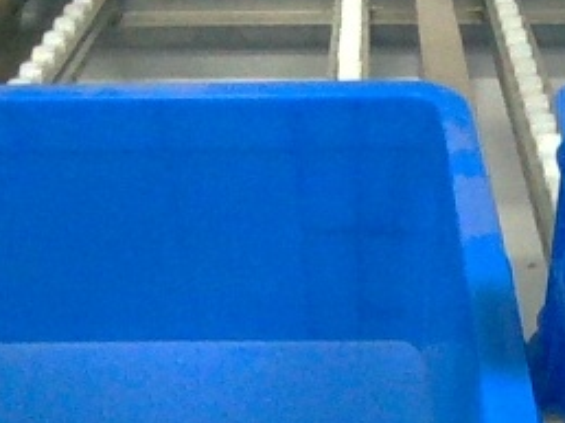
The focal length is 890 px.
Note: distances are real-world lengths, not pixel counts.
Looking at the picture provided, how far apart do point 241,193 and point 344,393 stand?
12.1cm

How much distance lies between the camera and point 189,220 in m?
0.474

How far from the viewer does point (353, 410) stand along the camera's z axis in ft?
1.541

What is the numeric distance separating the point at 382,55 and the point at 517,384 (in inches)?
28.31

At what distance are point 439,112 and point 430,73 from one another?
0.413 m

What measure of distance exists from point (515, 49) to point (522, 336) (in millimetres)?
641

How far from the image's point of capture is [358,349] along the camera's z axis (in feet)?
1.652

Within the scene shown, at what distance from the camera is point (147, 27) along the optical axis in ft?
3.496

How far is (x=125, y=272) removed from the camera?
498mm

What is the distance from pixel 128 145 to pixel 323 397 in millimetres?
165

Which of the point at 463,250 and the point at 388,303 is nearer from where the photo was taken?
the point at 463,250

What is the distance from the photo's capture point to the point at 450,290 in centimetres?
36.8

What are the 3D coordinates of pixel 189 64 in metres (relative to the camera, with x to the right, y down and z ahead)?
(-0.103, -0.164, 1.064)

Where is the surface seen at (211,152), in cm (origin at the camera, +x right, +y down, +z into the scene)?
(-3.4, -2.8, 45.1)

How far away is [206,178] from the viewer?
0.459m

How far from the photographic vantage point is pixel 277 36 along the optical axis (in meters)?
1.053

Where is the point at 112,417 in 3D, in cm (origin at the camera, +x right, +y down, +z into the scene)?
(-9.0, 11.1, 48.4)

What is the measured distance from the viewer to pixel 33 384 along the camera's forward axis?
50.8 centimetres

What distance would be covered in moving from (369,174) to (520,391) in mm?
200
